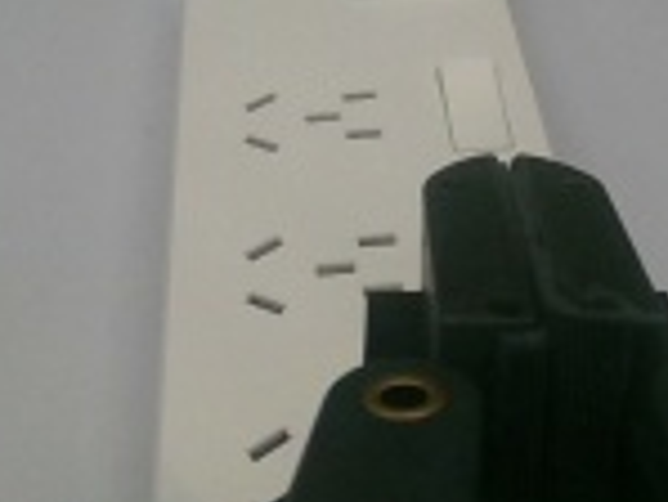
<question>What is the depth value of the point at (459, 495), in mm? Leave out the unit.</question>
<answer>63</answer>
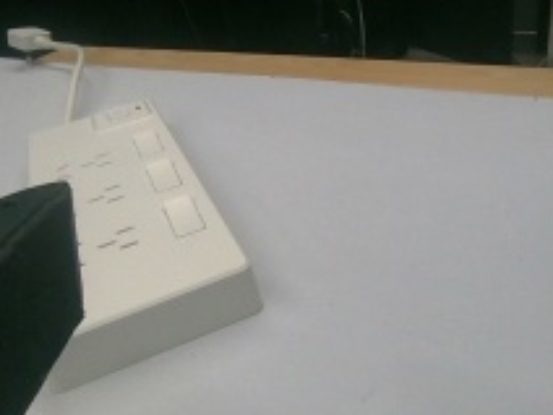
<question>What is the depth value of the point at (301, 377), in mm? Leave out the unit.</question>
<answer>205</answer>
